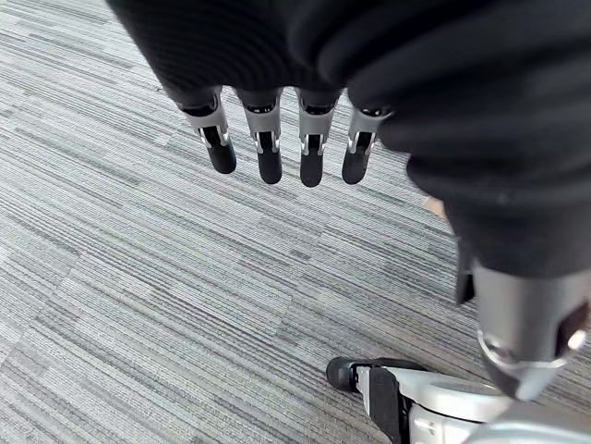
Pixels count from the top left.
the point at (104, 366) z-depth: 526mm
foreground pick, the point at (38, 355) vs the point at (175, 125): the point at (38, 355)
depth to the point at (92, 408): 500mm
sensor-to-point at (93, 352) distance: 535mm
